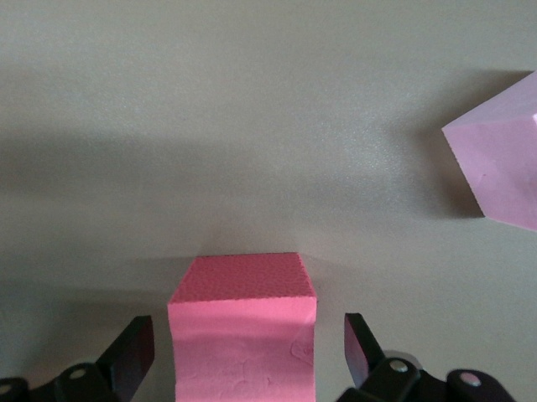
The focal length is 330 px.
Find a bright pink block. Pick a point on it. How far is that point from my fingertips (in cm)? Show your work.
Where the fingertips would meet: pixel (249, 320), depth ≈ 16.4 cm
Bright pink block: pixel (241, 310), depth ≈ 12.7 cm
Ahead = object depth - fingertip depth = 12.7 - 16.4 = -3.7 cm
Right of the fingertips ≈ -0.1 cm
Down from the fingertips ≈ -1.8 cm
Straight-line distance = sqrt(ahead^2 + right^2 + down^2) = sqrt((-3.7)^2 + (-0.1)^2 + (-1.8)^2) = 4.1 cm
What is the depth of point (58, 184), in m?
0.177
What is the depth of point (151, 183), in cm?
17.8
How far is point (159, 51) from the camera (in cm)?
16.8
